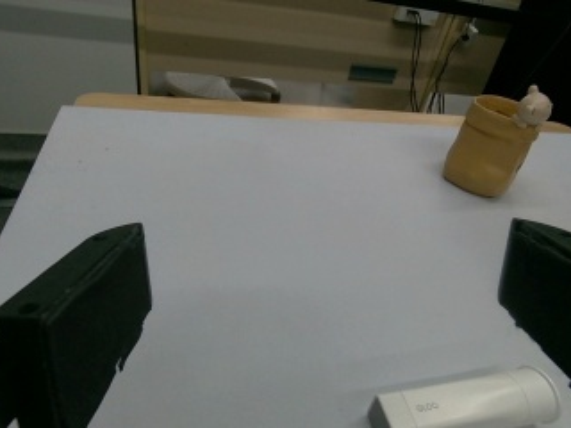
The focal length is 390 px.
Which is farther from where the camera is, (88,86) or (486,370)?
(88,86)

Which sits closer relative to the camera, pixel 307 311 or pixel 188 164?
pixel 307 311

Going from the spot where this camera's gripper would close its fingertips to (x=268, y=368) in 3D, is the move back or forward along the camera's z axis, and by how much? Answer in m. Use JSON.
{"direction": "forward", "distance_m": 0.081}

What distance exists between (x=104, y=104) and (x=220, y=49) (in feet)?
3.463

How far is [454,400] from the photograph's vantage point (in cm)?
19.0

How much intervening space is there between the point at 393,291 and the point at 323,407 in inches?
3.84

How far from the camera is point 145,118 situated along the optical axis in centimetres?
39.3

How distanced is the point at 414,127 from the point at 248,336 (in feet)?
1.316

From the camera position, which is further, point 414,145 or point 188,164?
point 414,145

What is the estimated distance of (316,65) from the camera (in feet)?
4.948

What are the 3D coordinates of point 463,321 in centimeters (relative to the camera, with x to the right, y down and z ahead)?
(11.1, 6.8, 24.2)

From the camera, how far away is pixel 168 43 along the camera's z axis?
134.5cm

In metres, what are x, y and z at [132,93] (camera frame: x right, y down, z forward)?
(-0.534, -0.422, 1.341)

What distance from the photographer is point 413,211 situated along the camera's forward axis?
1.108ft

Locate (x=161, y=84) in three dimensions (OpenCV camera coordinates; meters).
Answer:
(-0.577, -0.603, 1.787)

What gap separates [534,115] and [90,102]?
46.5 centimetres

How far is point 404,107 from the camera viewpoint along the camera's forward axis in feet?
5.936

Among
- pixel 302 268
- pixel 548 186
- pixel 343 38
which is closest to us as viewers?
pixel 302 268

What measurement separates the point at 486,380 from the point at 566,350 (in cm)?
14.8

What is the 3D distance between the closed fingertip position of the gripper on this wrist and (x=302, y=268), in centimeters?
14.6

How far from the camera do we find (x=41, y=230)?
0.242 meters

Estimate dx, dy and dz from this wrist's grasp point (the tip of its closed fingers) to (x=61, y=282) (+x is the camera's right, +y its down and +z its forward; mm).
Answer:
(-48, 5, -48)

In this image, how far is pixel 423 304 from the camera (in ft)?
0.818

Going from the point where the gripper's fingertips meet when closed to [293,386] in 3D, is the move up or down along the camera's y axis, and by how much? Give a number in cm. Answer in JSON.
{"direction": "down", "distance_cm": 7.8}

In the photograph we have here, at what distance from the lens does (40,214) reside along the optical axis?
253 millimetres

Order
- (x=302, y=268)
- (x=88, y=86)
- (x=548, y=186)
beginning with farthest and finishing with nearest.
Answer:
(x=88, y=86)
(x=548, y=186)
(x=302, y=268)

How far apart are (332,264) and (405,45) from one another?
59.89 inches
